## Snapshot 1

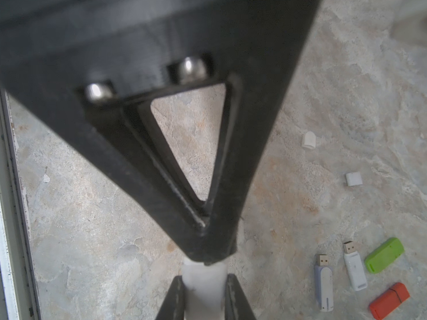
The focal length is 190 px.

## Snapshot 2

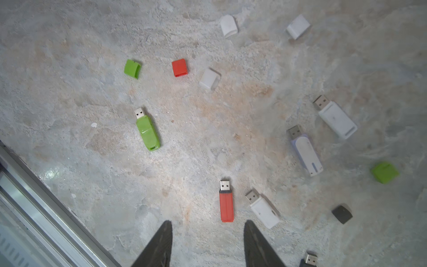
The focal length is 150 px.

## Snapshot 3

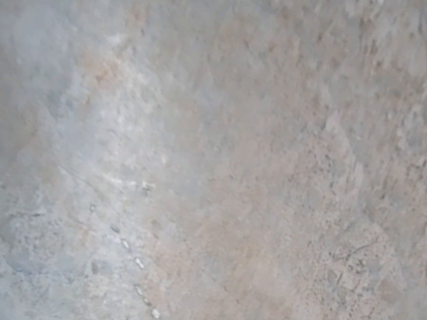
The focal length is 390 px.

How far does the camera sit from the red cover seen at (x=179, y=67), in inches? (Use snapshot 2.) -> Around 8in
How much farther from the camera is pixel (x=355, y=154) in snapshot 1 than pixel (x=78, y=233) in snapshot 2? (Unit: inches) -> 2in
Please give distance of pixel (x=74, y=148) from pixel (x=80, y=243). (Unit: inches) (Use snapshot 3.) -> Around 1in
